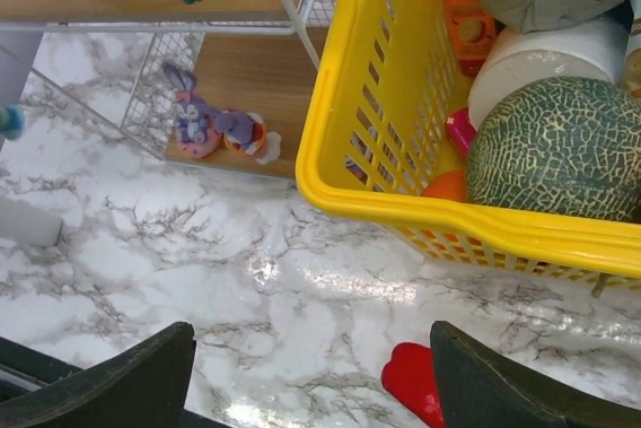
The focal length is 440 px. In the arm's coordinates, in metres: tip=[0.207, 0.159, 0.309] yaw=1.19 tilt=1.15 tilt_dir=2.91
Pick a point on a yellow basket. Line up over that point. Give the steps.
Yellow basket: pixel (388, 87)
Spot straight below the gripper: (413, 363)
Error right in the image ≈ 0.013 m, ignoring height (the point only appears left of the landing spot because of the viewpoint)
Error up in the image ≈ 0.175 m
Image right, in the arm's axes = (cos(yaw), sin(yaw)) = (cos(1.19), sin(1.19)) = (0.372, 0.928)
Image up, in the arm's axes = (-sin(yaw), cos(yaw)) = (-0.928, 0.372)
Move = error right × image right + error up × image up = 0.013 × (0.372, 0.928) + 0.175 × (-0.928, 0.372) = (-0.158, 0.077) m
Target = tip + move = (0.207, 0.159) + (-0.158, 0.077) = (0.049, 0.236) m
Distance to move = √((-0.158)² + 0.077²) = 0.176 m
Lined up before the move (within 0.02 m)? 0.176 ≥ 0.02, so no
